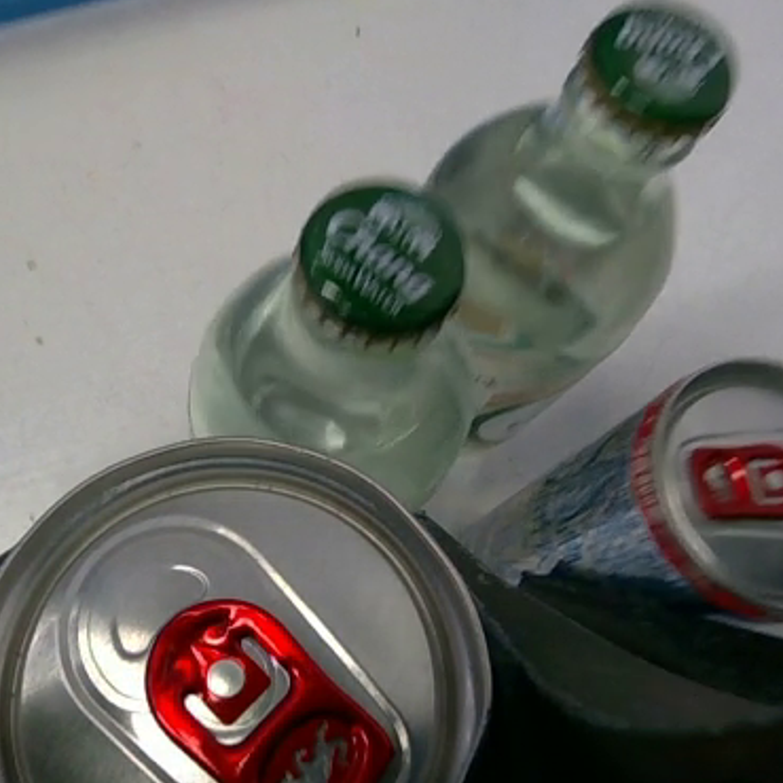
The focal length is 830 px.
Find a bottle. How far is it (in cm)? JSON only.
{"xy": [557, 191], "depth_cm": 16.6}
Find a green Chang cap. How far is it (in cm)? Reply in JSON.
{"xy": [379, 252], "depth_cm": 12.6}
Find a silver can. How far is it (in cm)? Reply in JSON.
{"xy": [745, 496], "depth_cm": 15.7}
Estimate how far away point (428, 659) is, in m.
0.09
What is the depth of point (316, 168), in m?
0.33
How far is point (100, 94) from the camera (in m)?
0.33
